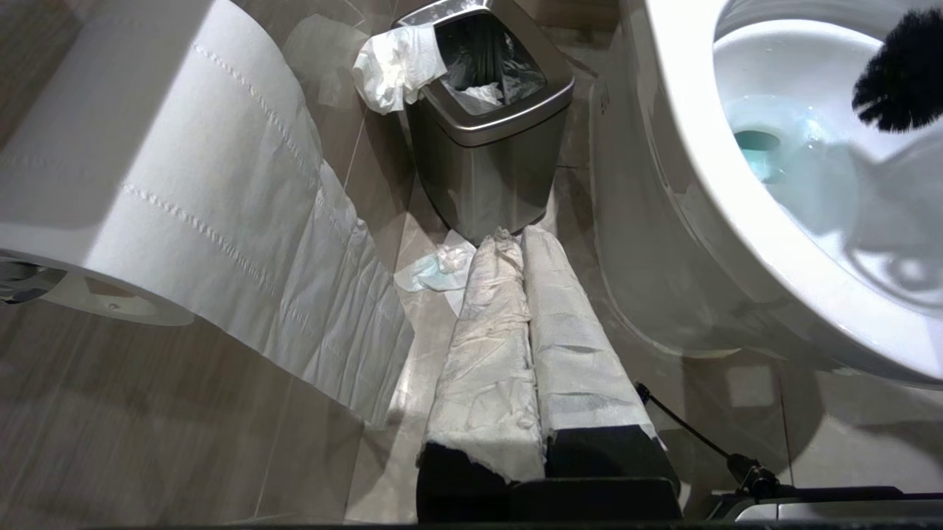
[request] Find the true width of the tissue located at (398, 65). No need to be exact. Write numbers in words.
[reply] Four inches.
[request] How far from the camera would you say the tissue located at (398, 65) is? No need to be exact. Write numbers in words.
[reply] Twenty-three inches.
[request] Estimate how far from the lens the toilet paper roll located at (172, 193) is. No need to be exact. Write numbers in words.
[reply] Six inches.
